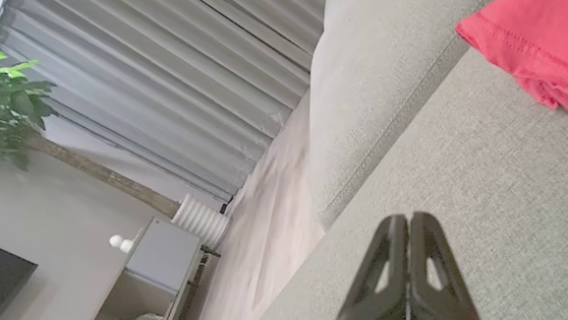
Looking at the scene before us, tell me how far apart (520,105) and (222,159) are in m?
3.999

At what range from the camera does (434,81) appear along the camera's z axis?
567 millimetres

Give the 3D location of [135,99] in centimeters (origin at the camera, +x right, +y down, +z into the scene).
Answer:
(-109.1, -44.7, 407.4)

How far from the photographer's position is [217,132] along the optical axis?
13.474ft

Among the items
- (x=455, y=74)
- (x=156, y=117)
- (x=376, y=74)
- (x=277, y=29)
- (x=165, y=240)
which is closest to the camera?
(x=455, y=74)

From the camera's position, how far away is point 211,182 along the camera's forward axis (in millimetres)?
4306

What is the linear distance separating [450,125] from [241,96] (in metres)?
3.695

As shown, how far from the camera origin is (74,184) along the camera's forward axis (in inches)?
143.23

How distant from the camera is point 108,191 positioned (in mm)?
3755

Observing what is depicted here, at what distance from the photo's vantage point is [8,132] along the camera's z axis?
344.4 cm

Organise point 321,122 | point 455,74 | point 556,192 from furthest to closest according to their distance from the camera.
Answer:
point 321,122 > point 455,74 > point 556,192

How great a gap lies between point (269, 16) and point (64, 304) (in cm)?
224.4

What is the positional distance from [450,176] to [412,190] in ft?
0.138

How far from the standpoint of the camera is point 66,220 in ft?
11.016

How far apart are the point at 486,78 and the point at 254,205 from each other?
2.898 m

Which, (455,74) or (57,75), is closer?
(455,74)

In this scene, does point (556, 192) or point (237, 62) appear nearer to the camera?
point (556, 192)

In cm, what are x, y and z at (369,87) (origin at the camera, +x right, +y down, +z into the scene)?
(11.7, -10.2, 67.2)

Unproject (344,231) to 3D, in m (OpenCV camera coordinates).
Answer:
(0.049, 0.059, 0.397)

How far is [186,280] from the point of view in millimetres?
2970

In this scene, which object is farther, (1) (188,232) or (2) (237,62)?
(2) (237,62)

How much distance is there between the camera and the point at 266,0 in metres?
3.626

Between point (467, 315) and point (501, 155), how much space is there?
0.188 metres
